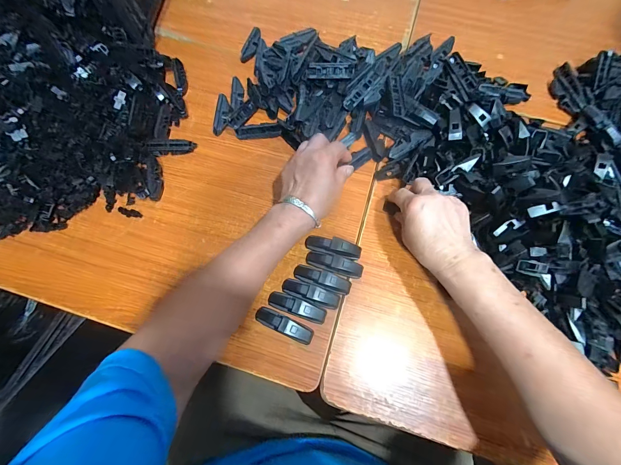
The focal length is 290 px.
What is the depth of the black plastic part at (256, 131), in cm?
47.0
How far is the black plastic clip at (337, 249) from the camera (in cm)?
39.8
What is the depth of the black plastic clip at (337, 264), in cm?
39.1
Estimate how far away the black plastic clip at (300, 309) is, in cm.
37.3
